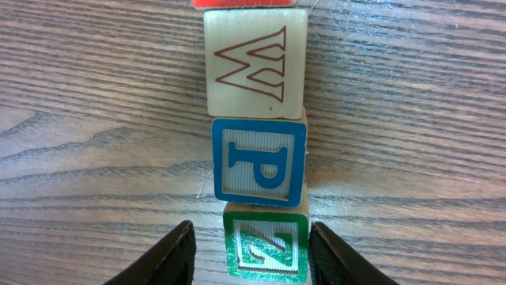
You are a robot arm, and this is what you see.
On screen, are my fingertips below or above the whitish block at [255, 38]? Below
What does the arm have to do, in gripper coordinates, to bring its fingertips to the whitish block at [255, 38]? 0.2 cm right, 6.8 cm up, 0.5 cm forward
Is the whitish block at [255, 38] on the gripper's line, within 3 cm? No
